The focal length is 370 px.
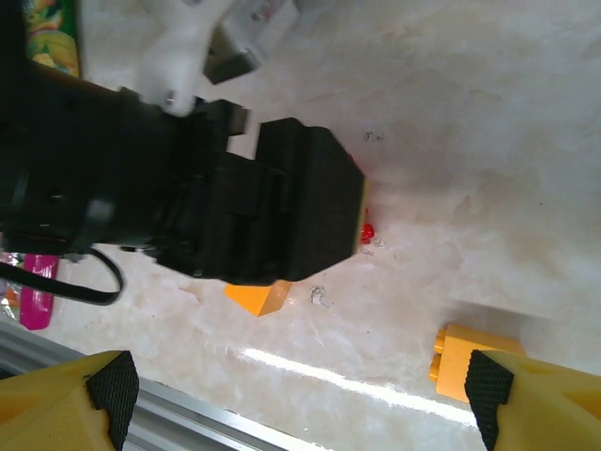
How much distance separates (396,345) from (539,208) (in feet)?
0.381

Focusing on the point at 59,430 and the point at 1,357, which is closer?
the point at 59,430

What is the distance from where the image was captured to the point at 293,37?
0.274 meters

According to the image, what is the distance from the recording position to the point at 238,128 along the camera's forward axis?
0.127 m

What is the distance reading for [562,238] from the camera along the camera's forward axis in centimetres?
20.0

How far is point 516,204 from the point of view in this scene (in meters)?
0.210

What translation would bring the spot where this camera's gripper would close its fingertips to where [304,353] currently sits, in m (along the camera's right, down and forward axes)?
(0.002, 0.052, 0.167)

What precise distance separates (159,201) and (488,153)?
0.614 ft

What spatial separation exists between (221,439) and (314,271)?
8.58 inches

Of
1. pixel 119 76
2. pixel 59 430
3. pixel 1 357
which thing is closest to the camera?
pixel 59 430

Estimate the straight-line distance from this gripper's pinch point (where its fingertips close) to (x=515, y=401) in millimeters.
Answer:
47

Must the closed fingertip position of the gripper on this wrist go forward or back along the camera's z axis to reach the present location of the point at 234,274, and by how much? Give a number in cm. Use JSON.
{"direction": "forward", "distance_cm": 3.5}

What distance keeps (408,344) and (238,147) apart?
0.189m

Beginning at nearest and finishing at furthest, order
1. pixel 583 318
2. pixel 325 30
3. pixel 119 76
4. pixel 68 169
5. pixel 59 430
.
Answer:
pixel 59 430
pixel 68 169
pixel 583 318
pixel 325 30
pixel 119 76

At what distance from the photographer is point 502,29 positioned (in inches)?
8.53

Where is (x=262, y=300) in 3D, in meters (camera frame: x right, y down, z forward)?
(-0.025, 0.046, 0.240)

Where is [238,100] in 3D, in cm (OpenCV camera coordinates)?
(-4.9, -10.3, 29.2)

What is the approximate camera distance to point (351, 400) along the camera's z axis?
0.244 m

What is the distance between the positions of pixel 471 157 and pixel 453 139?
16 millimetres

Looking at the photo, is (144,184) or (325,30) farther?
(325,30)

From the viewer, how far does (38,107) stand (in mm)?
101

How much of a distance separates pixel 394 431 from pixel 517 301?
0.111 m

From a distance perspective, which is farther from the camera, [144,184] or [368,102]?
[368,102]

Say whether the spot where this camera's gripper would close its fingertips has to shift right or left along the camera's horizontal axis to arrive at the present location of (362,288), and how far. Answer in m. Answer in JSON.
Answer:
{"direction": "right", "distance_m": 0.041}

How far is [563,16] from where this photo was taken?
0.670ft

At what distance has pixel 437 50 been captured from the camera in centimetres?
23.2

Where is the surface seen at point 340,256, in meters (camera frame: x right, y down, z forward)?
(0.017, 0.012, 0.155)
